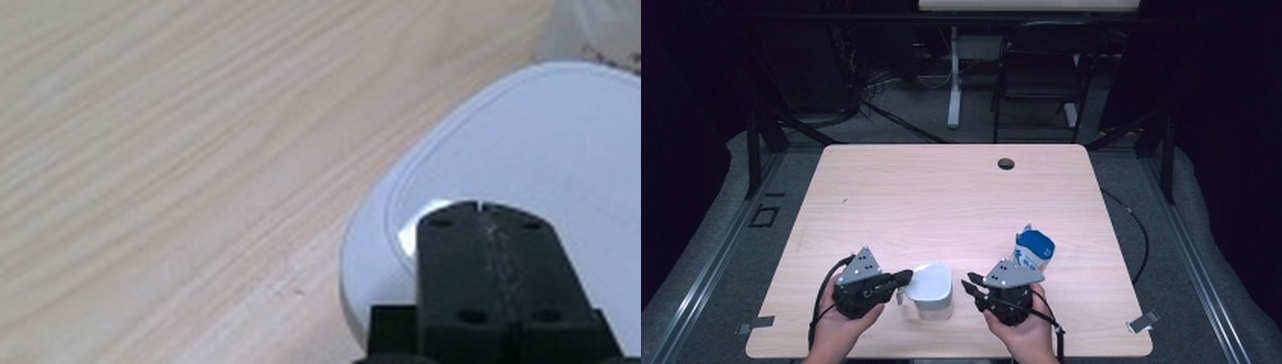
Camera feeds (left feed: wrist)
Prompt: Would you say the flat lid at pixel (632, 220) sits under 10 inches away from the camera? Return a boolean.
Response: True

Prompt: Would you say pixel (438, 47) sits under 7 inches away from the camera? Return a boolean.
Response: False

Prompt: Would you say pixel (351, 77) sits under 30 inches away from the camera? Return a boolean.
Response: True

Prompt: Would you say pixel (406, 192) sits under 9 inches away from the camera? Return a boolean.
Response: True

